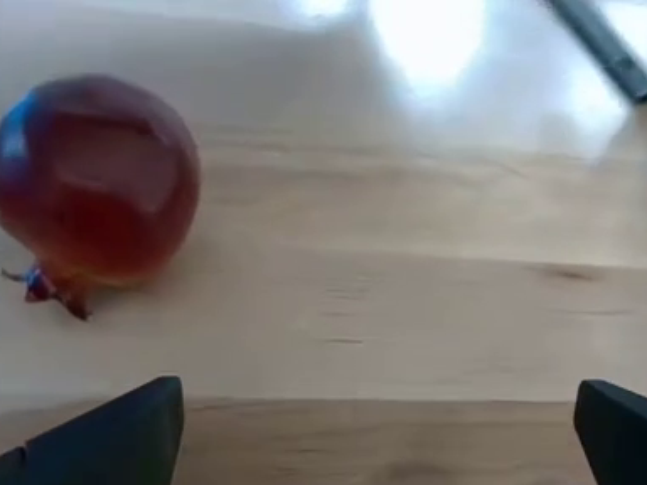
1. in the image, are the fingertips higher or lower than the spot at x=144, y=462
Higher
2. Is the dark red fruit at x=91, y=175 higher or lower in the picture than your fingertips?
Higher
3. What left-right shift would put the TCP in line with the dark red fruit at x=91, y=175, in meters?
Left by 0.060 meters
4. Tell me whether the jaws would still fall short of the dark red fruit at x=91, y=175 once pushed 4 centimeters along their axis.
No
